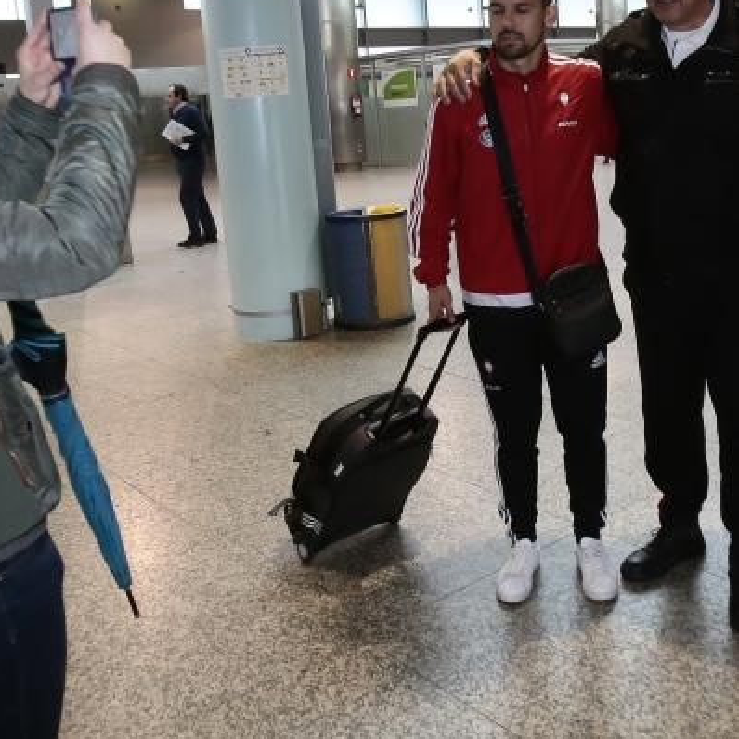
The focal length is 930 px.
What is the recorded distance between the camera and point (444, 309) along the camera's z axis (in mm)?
2779

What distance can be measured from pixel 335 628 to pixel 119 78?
1953 millimetres

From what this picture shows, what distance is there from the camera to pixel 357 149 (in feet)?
67.1

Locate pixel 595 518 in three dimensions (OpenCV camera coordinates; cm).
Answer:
(70, 46, 288)

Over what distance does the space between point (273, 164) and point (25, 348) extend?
440cm

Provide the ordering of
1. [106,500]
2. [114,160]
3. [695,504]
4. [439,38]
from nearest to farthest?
[114,160] → [106,500] → [695,504] → [439,38]

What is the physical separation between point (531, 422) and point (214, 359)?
333cm

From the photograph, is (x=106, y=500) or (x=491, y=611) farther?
(x=491, y=611)

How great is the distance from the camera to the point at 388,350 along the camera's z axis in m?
5.72

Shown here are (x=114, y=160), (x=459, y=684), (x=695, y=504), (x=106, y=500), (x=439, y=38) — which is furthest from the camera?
(x=439, y=38)

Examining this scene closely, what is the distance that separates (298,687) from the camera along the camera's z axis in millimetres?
2513

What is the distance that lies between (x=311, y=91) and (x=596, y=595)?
4.42 meters

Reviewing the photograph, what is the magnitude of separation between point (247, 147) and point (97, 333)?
185 centimetres

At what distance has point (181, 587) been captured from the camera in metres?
3.08

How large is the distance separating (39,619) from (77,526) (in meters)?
2.37

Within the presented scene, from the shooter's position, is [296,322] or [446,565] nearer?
[446,565]

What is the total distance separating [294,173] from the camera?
6.03m

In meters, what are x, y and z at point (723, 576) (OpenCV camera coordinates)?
(1.09, 0.63, 2.88)

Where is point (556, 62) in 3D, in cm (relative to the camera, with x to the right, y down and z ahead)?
(54, -88, 260)

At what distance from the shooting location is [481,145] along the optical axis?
260 cm

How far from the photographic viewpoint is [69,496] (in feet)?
12.6

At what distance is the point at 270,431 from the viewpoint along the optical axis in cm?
445

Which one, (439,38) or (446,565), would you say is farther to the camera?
(439,38)
